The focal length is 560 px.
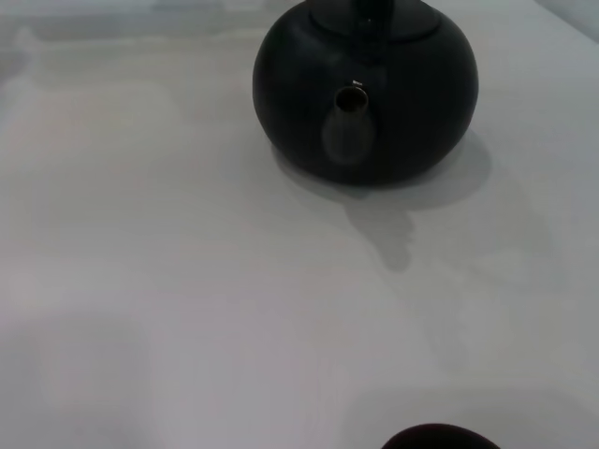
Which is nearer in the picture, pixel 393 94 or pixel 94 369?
pixel 94 369

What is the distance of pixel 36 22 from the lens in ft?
1.675

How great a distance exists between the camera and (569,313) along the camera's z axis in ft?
0.876

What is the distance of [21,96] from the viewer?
408 millimetres

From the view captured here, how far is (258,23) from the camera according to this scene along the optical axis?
0.527 metres

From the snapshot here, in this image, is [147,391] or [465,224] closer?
[147,391]

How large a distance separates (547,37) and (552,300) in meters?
0.343

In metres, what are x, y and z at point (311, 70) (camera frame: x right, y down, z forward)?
(0.003, -0.080, 0.293)

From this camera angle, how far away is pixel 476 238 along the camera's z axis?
305mm

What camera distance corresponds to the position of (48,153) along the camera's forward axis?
1.163ft

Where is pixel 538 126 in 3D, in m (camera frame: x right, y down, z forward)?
(0.162, -0.069, 0.399)

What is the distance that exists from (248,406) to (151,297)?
7.5 centimetres

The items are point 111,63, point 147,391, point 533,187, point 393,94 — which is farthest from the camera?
point 111,63

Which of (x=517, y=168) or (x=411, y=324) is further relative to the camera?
(x=517, y=168)

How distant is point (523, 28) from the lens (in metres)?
0.541

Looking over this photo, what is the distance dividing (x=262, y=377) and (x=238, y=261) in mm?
71

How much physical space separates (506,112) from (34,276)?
326mm

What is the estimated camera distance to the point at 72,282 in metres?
0.272

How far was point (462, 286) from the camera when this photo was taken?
27.8 centimetres

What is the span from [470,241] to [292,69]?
0.431 feet

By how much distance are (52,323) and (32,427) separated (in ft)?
0.167

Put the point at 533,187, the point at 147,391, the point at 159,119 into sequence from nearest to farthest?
the point at 147,391, the point at 533,187, the point at 159,119

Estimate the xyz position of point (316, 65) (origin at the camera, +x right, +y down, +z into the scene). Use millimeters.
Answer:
(6, -83, 291)
